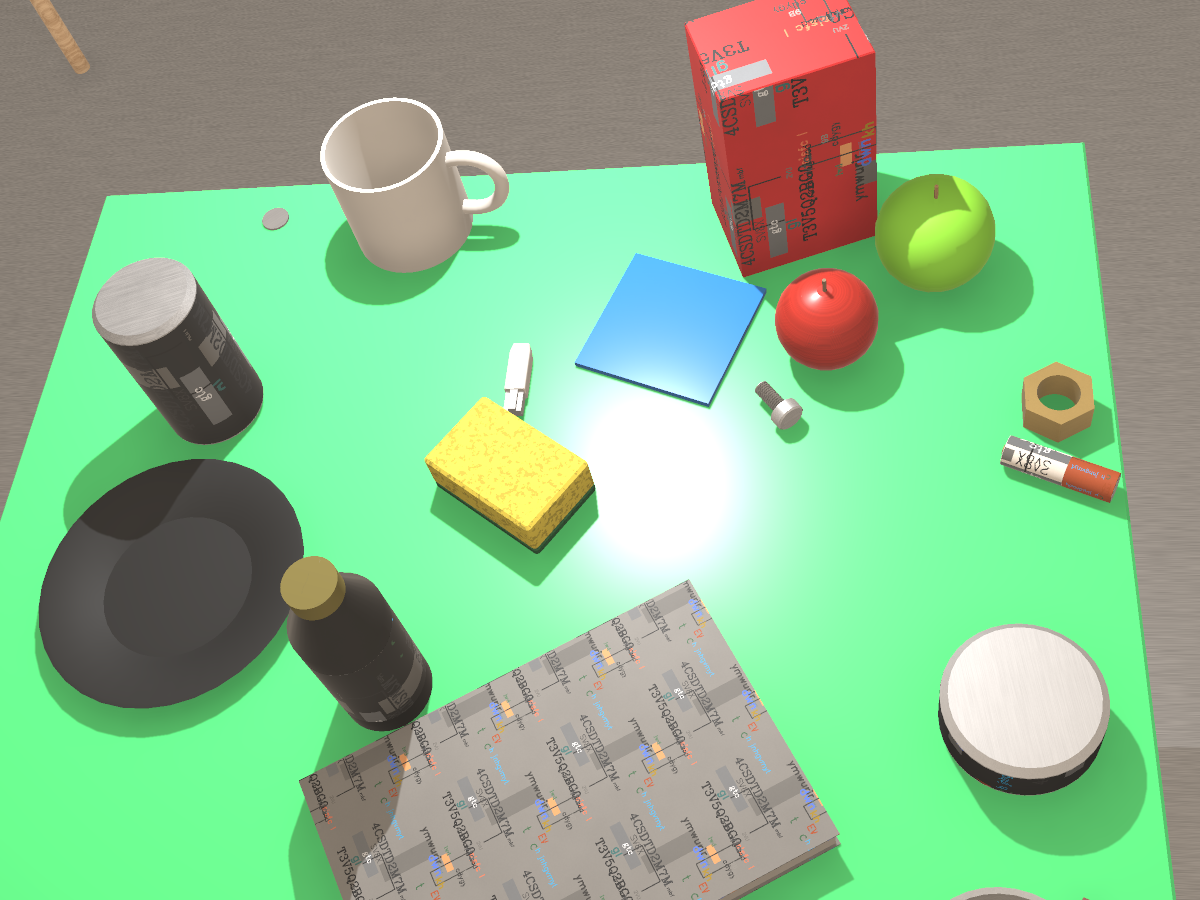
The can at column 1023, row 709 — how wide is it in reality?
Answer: Looks like 8.3 centimetres.
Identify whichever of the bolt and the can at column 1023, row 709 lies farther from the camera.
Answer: Probably the bolt.
